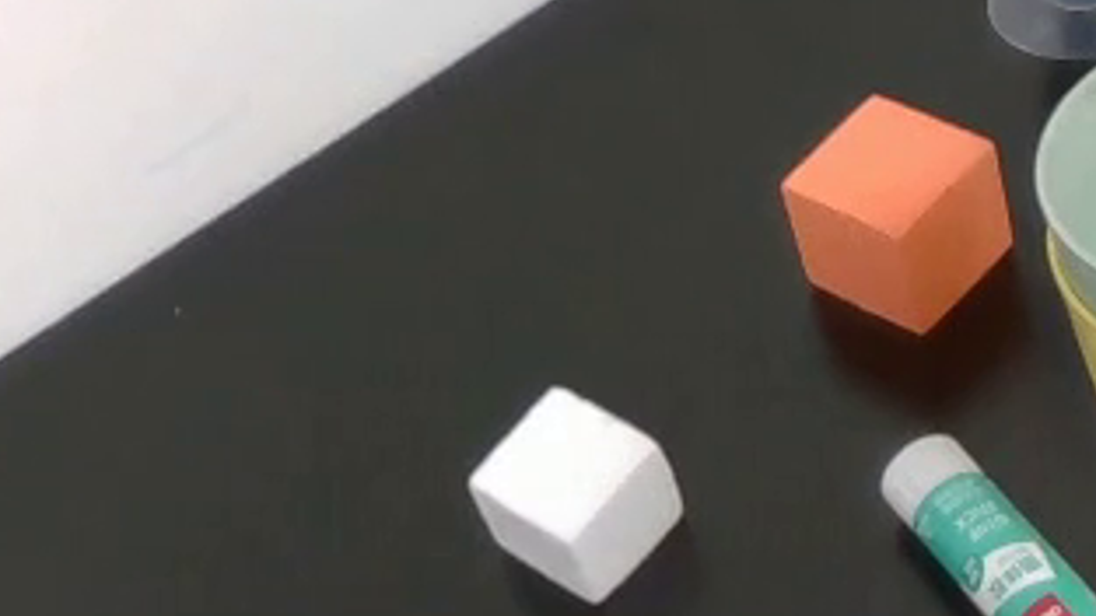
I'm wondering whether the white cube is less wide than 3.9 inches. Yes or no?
yes

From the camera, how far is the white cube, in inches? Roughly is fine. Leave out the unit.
19

